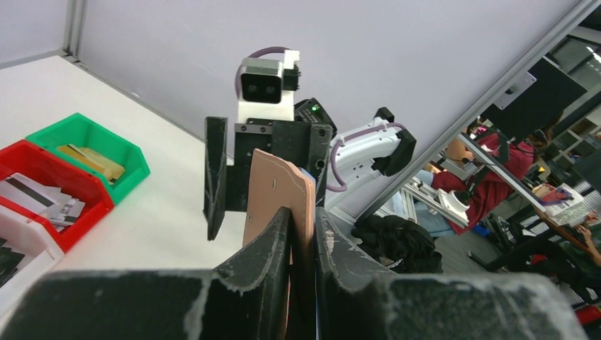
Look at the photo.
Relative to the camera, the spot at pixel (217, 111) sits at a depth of 92.1 cm.
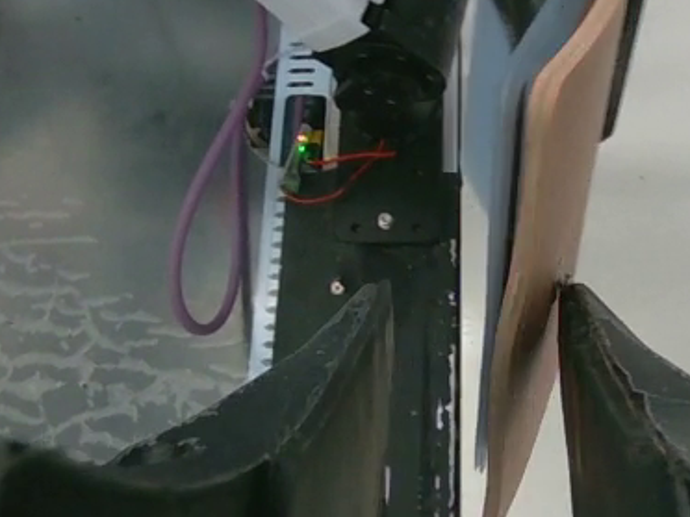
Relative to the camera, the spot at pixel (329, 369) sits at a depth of 10.3 cm.
